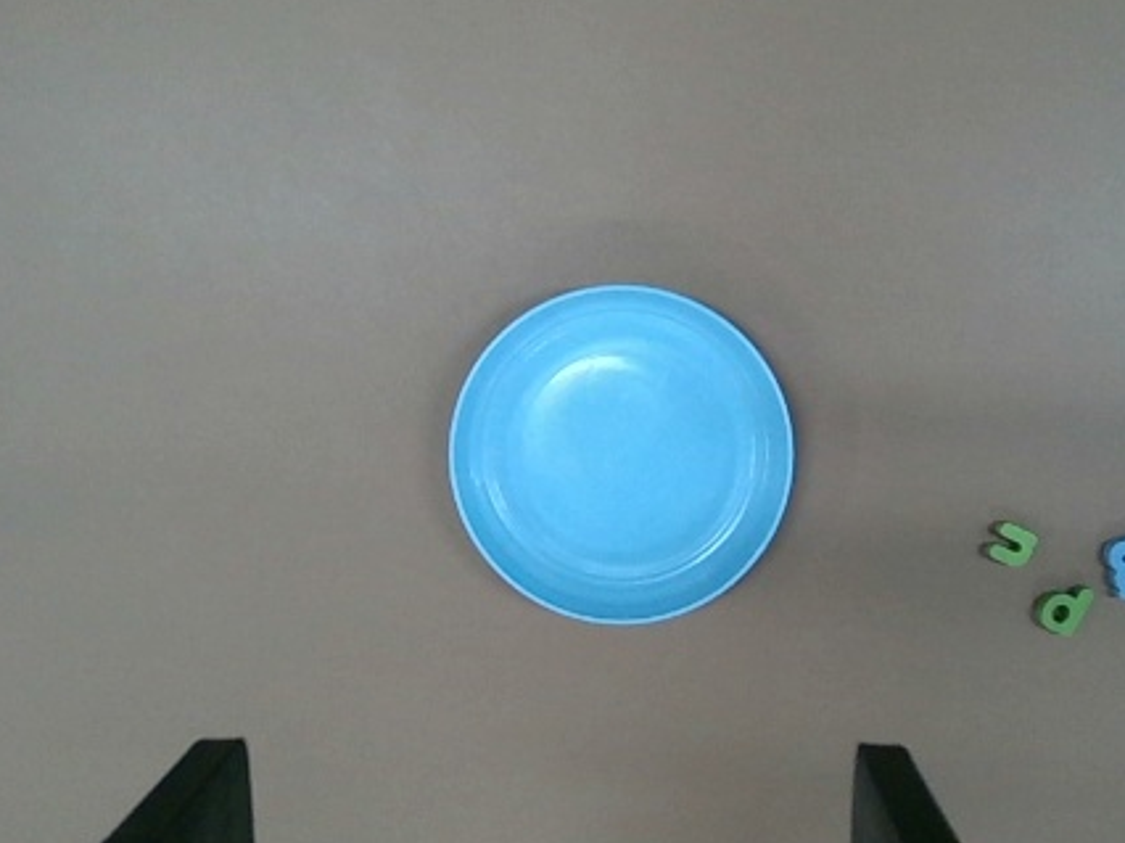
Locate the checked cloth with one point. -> no checked cloth visible
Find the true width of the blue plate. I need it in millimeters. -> 200 millimetres
